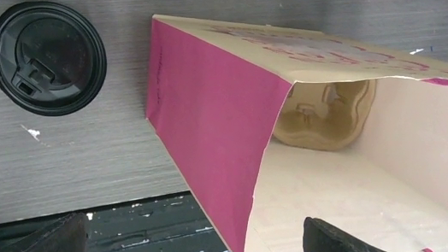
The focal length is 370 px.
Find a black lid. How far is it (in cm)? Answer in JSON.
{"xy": [47, 58], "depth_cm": 31.5}
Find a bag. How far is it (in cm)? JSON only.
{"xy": [214, 124], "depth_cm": 22.1}
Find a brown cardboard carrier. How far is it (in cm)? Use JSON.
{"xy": [325, 115], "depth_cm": 40.7}
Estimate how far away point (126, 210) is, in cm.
45.9
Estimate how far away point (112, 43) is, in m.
0.37
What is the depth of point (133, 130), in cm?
41.8
